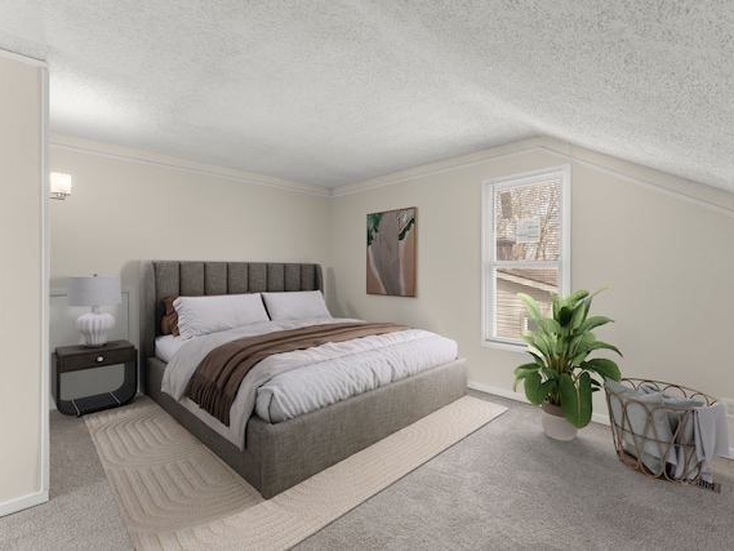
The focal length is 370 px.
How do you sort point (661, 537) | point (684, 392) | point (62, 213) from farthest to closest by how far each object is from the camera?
point (62, 213) > point (684, 392) > point (661, 537)

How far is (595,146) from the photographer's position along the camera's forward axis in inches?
104

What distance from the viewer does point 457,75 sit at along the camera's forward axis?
2.07 meters

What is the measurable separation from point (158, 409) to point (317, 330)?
1.52 metres

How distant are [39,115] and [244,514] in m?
2.32

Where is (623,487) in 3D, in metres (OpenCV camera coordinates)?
(1.44, 1.19, 2.07)

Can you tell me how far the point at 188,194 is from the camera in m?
3.99

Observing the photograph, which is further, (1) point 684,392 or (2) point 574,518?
(1) point 684,392

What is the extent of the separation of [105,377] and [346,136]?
3161 mm

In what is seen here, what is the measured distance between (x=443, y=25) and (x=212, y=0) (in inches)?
38.9

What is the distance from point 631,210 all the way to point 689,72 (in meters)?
2.04

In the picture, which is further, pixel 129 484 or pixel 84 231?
pixel 84 231

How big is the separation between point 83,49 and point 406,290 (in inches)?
132

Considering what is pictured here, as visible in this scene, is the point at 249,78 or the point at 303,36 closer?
the point at 303,36

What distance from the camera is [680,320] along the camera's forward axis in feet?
8.55

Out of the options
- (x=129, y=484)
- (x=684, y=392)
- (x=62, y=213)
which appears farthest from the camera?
(x=62, y=213)

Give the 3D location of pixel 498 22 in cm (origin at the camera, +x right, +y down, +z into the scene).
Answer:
(46, -88, 128)

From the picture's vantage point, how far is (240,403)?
211cm

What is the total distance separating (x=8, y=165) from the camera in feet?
6.11

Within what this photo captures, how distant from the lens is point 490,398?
3.50 meters

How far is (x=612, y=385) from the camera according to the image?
2407 millimetres

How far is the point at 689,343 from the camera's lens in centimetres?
257

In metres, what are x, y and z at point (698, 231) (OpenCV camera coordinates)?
(2.28, -0.30, 2.54)
